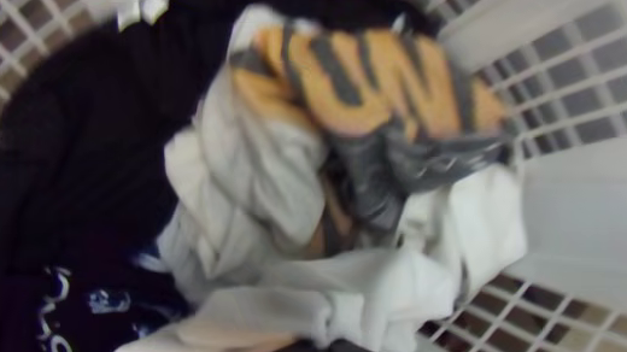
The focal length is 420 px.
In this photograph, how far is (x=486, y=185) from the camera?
260mm

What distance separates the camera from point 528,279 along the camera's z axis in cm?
26.3

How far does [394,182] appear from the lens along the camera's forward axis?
253 millimetres

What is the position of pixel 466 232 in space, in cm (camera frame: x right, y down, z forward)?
(10.1, 3.5, 26.2)

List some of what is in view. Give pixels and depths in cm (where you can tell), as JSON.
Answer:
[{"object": "bunched black cloth", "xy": [98, 116], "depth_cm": 25.2}, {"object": "white cloth", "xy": [277, 311]}]

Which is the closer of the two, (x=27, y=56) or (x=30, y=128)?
(x=27, y=56)

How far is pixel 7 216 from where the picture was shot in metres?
0.237

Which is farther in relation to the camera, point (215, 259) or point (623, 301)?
point (215, 259)

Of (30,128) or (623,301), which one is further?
(30,128)

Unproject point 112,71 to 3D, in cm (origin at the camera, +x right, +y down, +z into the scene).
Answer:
(-13.2, -7.3, 24.9)

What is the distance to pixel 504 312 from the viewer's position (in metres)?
0.255

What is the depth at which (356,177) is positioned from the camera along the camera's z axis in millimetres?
244

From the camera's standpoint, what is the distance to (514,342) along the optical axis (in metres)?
0.228

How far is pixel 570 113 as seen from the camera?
237 millimetres

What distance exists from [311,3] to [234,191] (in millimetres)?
140

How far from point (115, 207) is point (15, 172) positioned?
0.085 metres

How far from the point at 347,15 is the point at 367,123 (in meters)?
0.095

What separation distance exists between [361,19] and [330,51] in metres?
0.047
